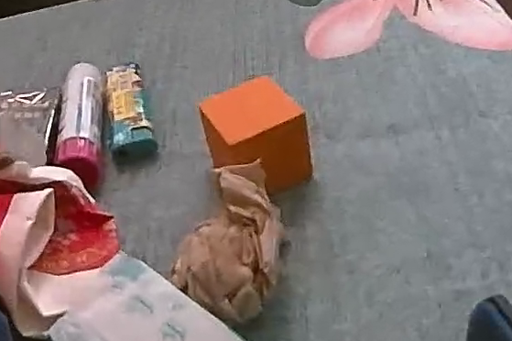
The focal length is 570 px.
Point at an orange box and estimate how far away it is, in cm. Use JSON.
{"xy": [256, 131], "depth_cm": 22.2}
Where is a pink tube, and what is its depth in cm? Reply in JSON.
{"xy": [79, 122], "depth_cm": 27.5}
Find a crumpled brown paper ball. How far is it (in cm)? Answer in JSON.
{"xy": [233, 250], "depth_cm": 18.5}
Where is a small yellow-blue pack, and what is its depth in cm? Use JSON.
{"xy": [129, 108], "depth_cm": 29.2}
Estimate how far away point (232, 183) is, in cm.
19.9
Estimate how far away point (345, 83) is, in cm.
29.5
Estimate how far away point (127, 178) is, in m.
0.267
